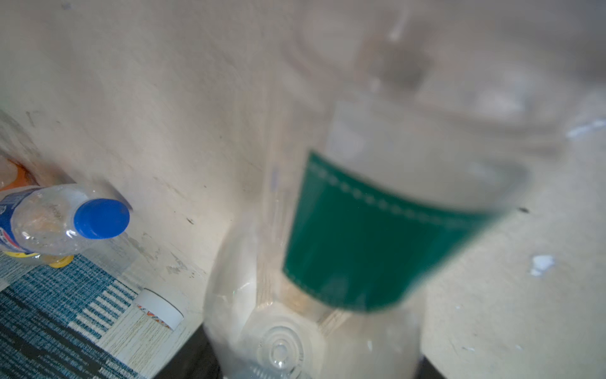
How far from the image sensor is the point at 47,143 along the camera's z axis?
181 millimetres

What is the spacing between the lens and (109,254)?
350 mm

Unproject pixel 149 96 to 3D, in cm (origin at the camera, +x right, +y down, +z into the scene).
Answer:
(-7.0, -4.0, 9.9)

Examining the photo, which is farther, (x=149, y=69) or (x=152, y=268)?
(x=152, y=268)

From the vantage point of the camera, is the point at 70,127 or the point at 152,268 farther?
the point at 152,268

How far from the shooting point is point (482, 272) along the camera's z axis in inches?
3.29

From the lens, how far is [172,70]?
8.6cm

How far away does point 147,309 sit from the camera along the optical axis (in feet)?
1.256

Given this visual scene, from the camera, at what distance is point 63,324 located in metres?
0.453

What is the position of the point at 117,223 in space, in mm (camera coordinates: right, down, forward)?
(-151, 28, 177)

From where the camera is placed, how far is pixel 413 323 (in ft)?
0.399

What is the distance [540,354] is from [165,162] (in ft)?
0.690

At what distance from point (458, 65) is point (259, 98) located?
0.194 ft

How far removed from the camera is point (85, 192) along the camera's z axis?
0.201 meters

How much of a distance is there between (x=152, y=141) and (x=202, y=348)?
0.338 feet

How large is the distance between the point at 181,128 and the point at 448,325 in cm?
16.6

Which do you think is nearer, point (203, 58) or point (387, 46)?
point (387, 46)
